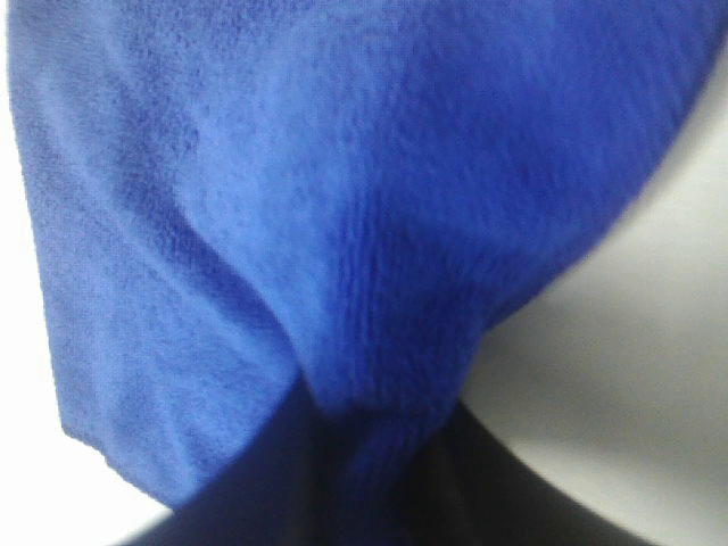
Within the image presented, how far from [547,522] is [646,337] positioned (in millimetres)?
30

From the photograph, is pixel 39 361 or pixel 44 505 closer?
pixel 39 361

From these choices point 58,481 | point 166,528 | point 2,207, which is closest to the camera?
point 166,528

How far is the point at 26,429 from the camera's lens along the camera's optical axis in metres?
0.231

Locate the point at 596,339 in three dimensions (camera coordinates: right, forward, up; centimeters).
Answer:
(3.4, 8.3, -1.2)

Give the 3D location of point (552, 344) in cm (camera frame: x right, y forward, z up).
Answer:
(2.9, 8.7, -1.4)

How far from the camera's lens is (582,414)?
0.087 m

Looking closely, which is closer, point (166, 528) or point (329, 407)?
point (166, 528)

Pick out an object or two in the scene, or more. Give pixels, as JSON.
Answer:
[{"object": "blue towel", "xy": [341, 171]}]

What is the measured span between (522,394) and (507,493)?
2.4cm

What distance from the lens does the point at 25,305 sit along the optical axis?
19.9 cm

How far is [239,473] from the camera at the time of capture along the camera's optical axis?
0.077m

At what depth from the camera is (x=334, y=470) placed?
8.6 cm

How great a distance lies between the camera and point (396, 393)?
0.089 metres

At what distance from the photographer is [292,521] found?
6.5 centimetres

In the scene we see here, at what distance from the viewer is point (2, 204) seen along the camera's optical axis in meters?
0.188

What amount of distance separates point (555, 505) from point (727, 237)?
0.125 ft
